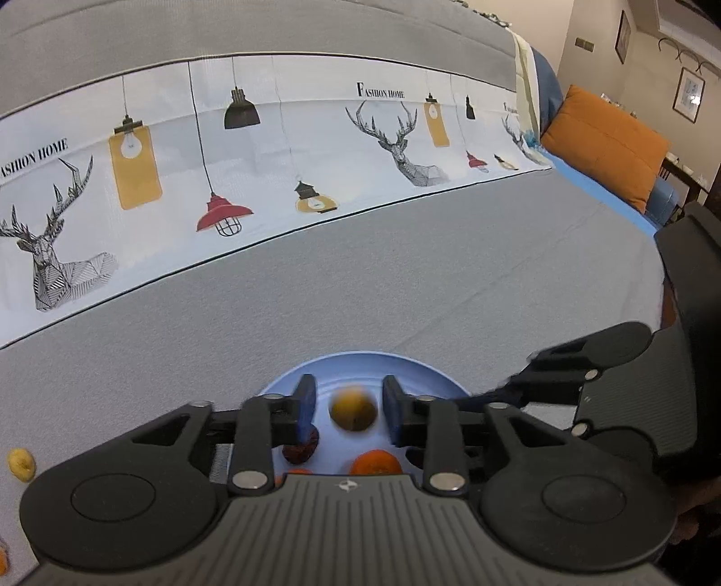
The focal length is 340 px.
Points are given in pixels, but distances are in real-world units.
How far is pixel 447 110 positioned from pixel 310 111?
38.8 cm

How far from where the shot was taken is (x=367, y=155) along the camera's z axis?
1.863 ft

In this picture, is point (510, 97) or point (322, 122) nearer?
point (322, 122)

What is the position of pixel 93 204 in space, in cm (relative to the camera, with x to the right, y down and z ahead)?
(-33.3, -12.5, 32.6)

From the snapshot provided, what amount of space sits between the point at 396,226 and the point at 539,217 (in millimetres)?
363

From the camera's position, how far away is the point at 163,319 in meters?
0.298

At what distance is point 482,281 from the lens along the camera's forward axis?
0.413 metres

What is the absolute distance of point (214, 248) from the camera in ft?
1.261

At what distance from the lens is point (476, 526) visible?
0.152 ft

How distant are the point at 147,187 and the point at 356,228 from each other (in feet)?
0.969

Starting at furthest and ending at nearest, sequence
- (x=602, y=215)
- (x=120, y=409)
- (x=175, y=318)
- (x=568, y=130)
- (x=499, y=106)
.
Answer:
1. (x=568, y=130)
2. (x=499, y=106)
3. (x=602, y=215)
4. (x=175, y=318)
5. (x=120, y=409)

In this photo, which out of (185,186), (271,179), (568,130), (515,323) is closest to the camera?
(515,323)

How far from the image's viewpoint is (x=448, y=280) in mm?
406

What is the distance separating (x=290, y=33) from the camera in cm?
41.8

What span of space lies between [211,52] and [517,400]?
1.818 feet

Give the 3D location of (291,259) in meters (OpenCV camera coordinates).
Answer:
(-0.070, -0.049, 0.391)

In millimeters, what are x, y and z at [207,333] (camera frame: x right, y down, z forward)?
(-135, 30, 296)

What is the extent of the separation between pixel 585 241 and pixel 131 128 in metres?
0.831

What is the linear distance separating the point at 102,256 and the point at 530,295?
0.559 m

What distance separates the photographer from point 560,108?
1.072 meters

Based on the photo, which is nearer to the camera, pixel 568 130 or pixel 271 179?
pixel 271 179

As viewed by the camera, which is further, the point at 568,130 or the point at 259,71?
the point at 568,130

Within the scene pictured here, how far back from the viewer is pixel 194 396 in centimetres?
24.8
